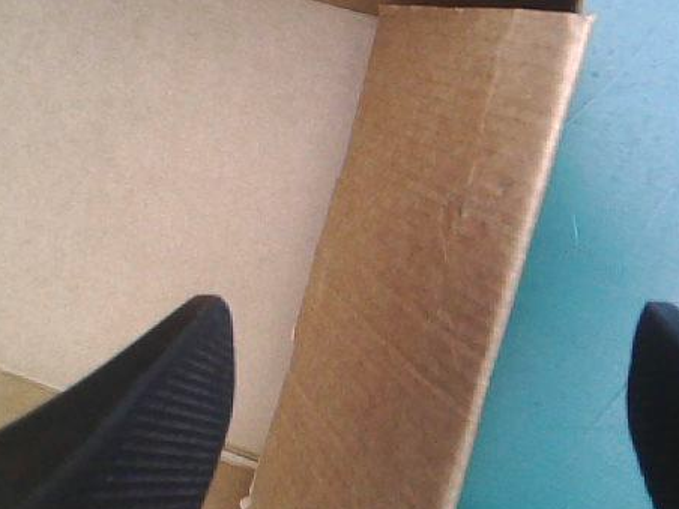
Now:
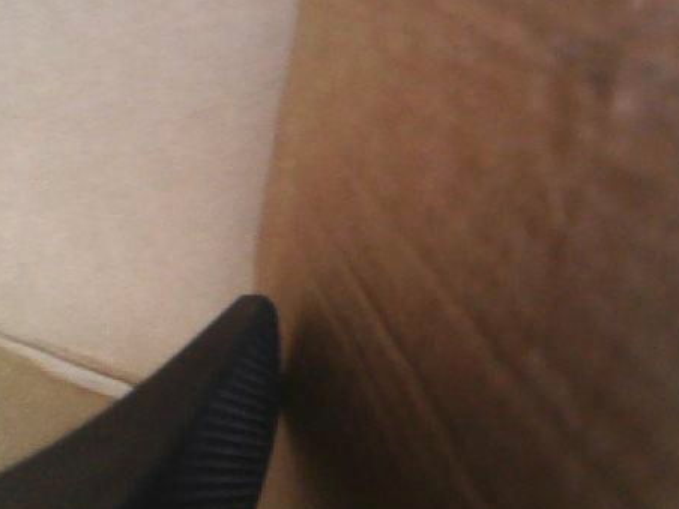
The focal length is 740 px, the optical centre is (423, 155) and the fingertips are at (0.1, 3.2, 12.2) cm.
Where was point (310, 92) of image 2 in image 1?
[338, 232]
